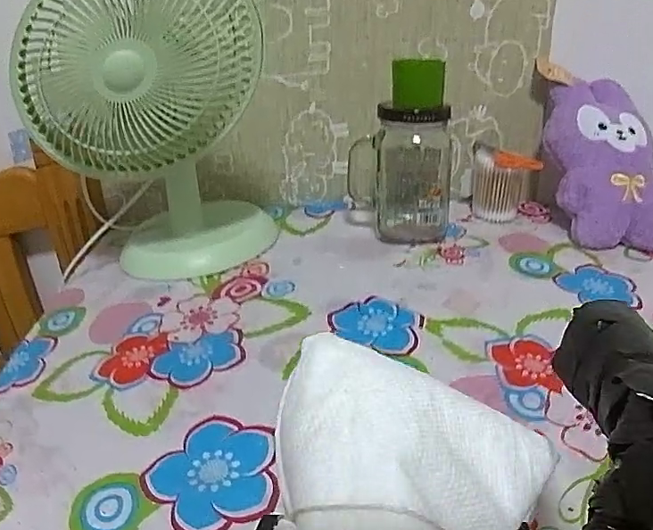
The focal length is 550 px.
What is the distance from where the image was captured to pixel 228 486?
0.28 metres

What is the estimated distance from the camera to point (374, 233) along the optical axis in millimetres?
589

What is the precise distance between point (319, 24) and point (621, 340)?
0.56 meters

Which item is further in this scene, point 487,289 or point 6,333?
point 6,333

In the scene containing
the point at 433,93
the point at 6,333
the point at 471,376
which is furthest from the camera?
the point at 6,333

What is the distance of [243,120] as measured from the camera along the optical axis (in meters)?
0.65

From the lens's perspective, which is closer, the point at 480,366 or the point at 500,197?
the point at 480,366

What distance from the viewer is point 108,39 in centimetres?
38.1

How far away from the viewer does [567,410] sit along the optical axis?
32.0cm

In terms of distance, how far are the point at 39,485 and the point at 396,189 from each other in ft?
1.32

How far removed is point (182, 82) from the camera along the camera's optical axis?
0.41 m

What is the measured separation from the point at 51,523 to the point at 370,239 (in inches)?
16.12

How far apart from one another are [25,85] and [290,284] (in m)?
0.30

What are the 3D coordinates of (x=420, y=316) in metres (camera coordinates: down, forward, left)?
(0.040, 0.431, -0.074)

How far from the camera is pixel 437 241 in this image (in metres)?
0.56

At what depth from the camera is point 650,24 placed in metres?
0.57

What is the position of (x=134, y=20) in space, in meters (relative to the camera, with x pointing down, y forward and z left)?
(-0.195, 0.380, 0.150)

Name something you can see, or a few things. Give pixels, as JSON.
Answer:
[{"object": "white tissue pack", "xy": [403, 480]}]
